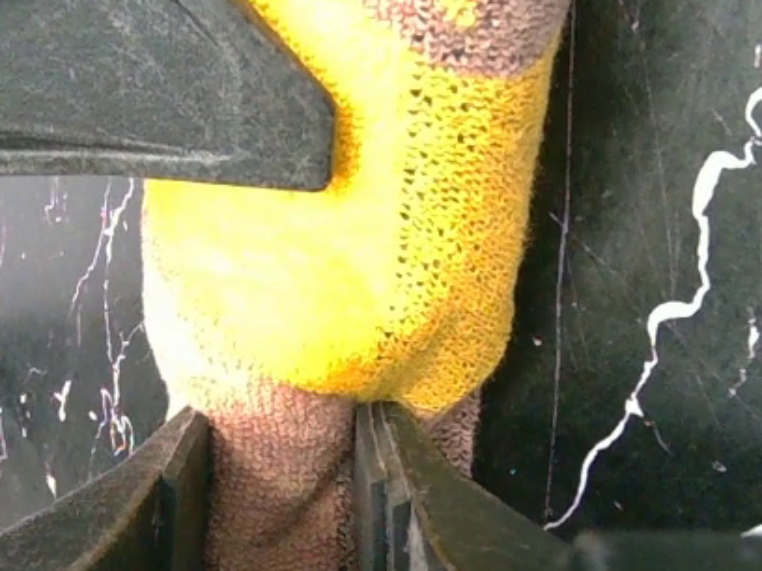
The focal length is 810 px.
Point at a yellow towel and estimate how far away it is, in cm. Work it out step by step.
Pixel: (329, 297)
Endpoints: (144, 229), (517, 266)
Size in pixels = √((517 - 144)² + (266 - 229)²) = 375 px
True size ≈ 5.8 cm
Depth = focal length · true size / size in pixels = 810 · 5.8 / 375 = 12.5 cm
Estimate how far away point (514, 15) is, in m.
0.098
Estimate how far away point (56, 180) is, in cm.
26.6
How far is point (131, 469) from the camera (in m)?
0.107
